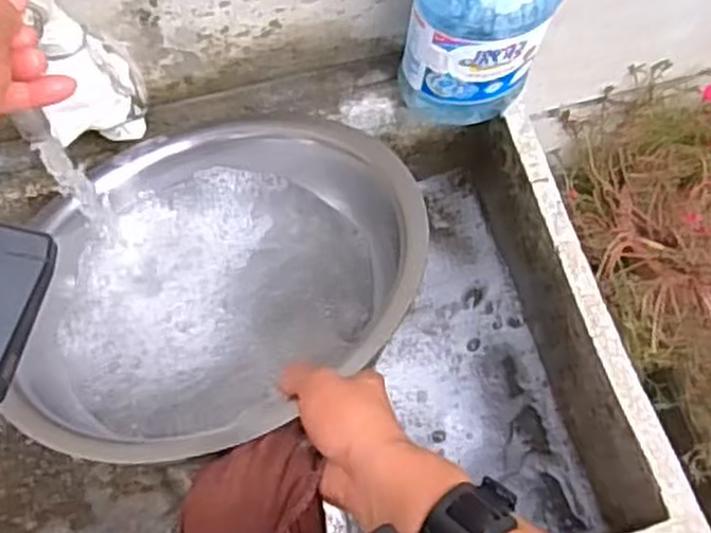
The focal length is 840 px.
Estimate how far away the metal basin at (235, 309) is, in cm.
67.3
